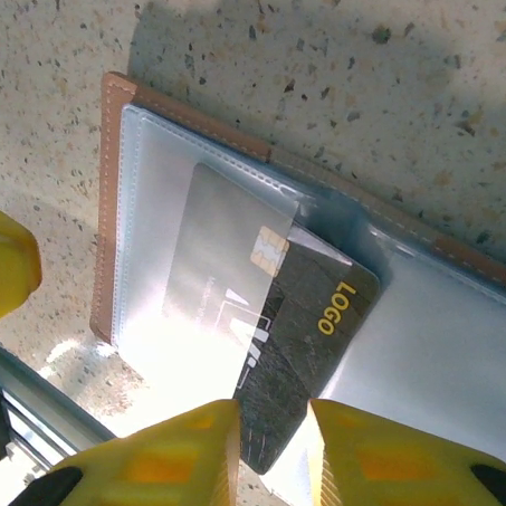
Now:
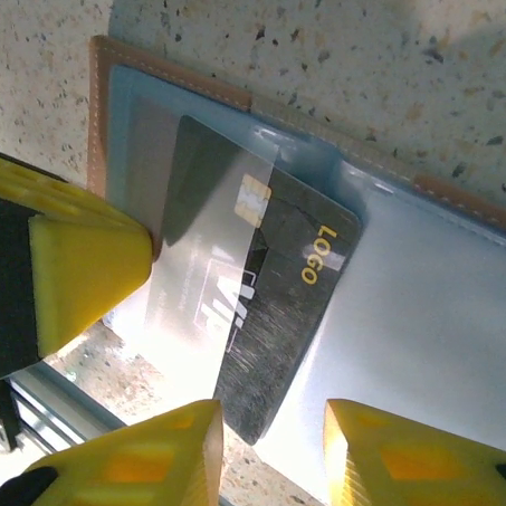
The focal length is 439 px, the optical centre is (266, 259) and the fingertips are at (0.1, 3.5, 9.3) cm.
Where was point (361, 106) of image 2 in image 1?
[389, 167]
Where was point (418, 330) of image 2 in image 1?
[436, 385]
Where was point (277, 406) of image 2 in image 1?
[287, 441]
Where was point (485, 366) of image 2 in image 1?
[500, 424]
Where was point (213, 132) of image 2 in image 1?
[229, 181]
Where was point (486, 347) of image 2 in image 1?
[502, 407]
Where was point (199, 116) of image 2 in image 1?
[214, 164]
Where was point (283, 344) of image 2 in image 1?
[296, 386]
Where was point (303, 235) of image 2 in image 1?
[321, 288]
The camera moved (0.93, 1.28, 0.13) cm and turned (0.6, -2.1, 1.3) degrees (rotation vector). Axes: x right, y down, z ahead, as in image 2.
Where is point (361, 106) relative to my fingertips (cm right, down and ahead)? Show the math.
In image 1: (389, 167)
Lens distortion: small
With the camera's turn undone = (389, 167) rotated by (-0.6, 2.1, -1.3) degrees = (404, 168)
Shift in y = 168 - 106 = 62 px
Pixels from centre = 168 - 259 = -91 px
Depth = (focal length · move down - pixels from centre · move ahead) / shift = (439 · 1.28 - (-91) · 0.13) / 62 = (561.92 - (-11.83)) / 62 = 573.75 / 62 = 9.3 cm
Right of the camera = (x - centre x) · depth / focal length = (361 - 266) · 9.3 / 439 = 2.0 cm
Down from the camera = (y - centre y) · depth / focal length = (106 - 259) · 9.3 / 439 = -3.2 cm
From the fingertips = (right, down, depth) - fingertips = (2.0, -3.2, 9.3) - (0.1, 3.5, 9.3) = (1.9, -6.7, 0.0) cm
Between the fingers? no
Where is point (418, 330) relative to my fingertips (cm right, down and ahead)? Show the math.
In image 1: (436, 385)
Lens distortion: small
With the camera's turn undone = (436, 385) rotated by (-0.6, 2.1, -1.3) degrees = (458, 388)
Shift in y = 388 - 330 = 58 px
Pixels from centre = 388 - 259 = 129 px
Depth = (focal length · move down - pixels from centre · move ahead) / shift = (439 · 1.28 - 129 · 0.13) / 58 = (561.92 - 16.77) / 58 = 545.15 / 58 = 9.4 cm
Right of the camera = (x - centre x) · depth / focal length = (418 - 266) · 9.4 / 439 = 3.3 cm
Down from the camera = (y - centre y) · depth / focal length = (330 - 259) · 9.4 / 439 = 1.5 cm
From the fingertips = (right, down, depth) - fingertips = (3.3, 1.5, 9.4) - (0.1, 3.5, 9.3) = (3.2, -2.0, 0.1) cm
Between the fingers? maybe
